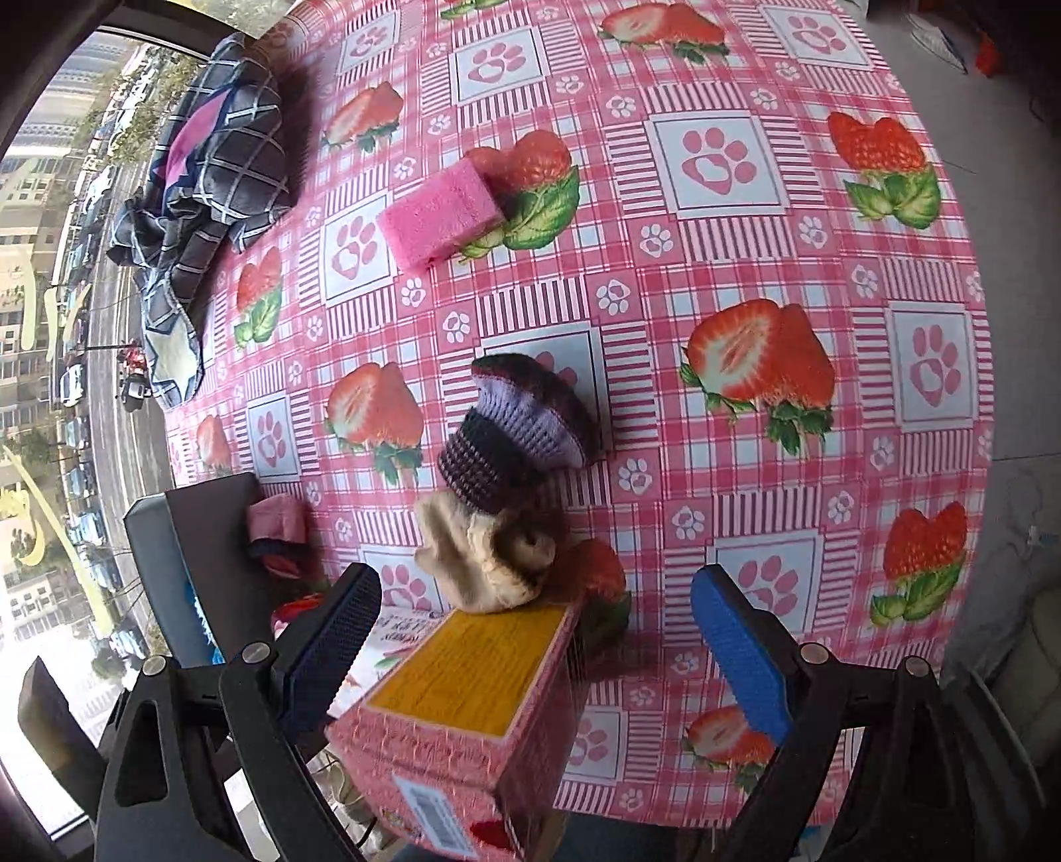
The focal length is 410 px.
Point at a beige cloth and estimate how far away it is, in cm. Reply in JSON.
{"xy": [488, 563], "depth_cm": 20.5}
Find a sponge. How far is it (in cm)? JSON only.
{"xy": [451, 211], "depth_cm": 19.4}
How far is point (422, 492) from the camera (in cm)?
25.3
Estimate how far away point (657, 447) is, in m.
0.207
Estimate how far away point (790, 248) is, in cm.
16.4
